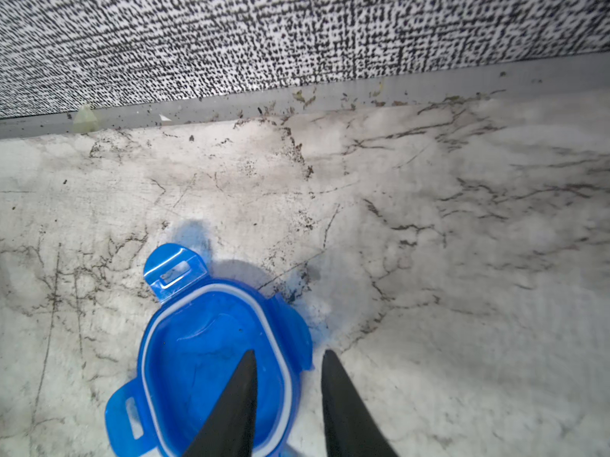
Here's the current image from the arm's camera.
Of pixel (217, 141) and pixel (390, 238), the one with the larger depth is pixel (217, 141).
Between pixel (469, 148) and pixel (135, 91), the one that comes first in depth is pixel (469, 148).
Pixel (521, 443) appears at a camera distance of ten centimetres.
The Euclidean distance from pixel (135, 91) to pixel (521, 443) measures twenty-six centimetres.
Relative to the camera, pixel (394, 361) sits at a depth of eleven centimetres.
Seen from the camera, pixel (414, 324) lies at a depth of eleven centimetres.
